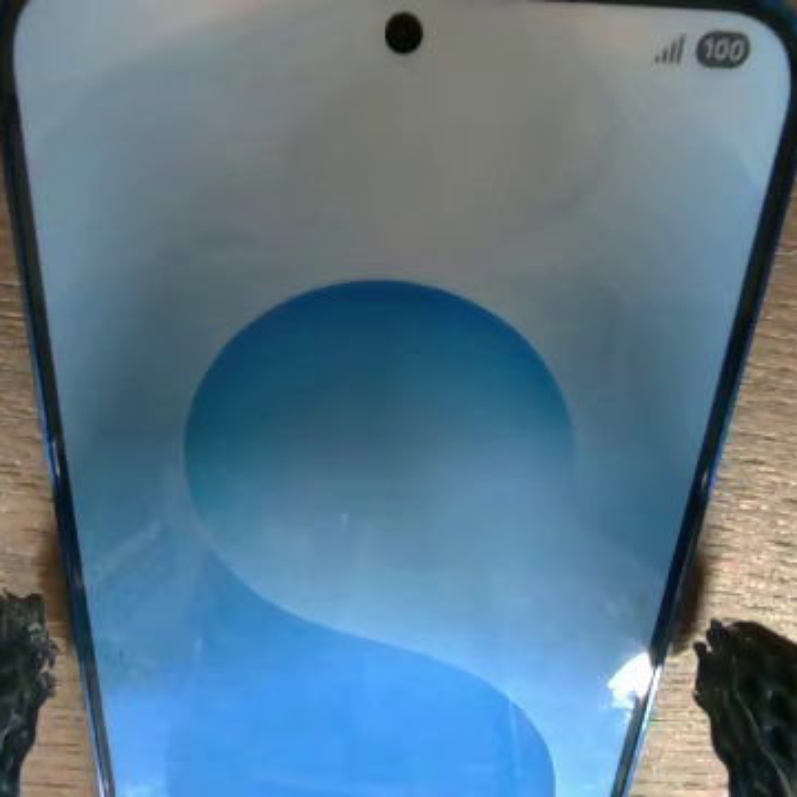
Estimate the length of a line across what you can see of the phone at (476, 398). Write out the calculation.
Real size ~ 8.2 cm
Edges: (40, 398), (731, 398)
Size in pixels = 731 - 40 = 691 px
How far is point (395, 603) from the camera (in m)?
0.092
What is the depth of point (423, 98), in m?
0.069
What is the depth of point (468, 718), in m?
0.100
